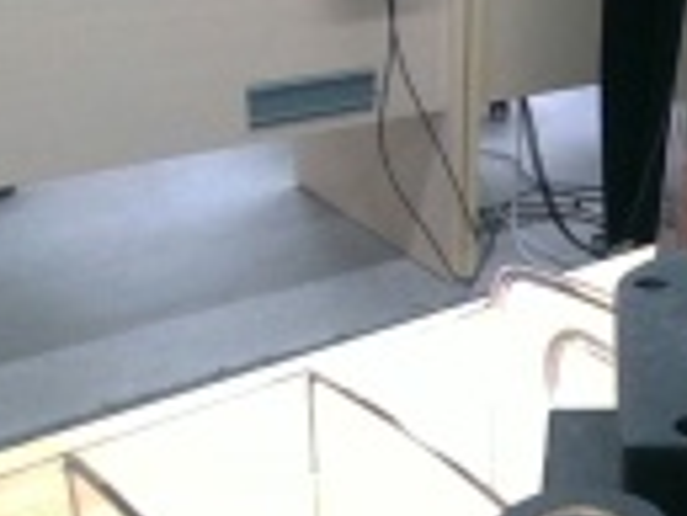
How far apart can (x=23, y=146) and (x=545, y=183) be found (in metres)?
0.955

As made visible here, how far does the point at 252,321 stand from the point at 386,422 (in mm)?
1614

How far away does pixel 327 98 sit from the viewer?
5.984 ft

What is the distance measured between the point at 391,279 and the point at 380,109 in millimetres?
351

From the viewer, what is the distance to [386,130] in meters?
2.032

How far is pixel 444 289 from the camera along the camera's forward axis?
6.743ft

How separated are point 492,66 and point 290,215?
1.910 feet

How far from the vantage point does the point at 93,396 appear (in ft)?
5.817

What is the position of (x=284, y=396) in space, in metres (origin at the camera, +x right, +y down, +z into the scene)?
(-0.018, 0.047, 0.402)

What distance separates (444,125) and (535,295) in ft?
5.165

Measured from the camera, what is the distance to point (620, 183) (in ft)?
5.879

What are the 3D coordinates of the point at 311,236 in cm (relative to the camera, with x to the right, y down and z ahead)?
(-5.0, -4.0, 227.1)

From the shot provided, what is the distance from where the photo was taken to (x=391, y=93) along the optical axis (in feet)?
6.156

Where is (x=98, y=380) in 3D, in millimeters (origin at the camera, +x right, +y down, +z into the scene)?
(-342, 180, 1813)

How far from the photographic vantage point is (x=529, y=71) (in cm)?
200.2

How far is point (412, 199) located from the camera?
6.831 feet

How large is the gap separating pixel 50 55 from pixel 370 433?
1.334 metres

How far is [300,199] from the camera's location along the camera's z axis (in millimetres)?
2434
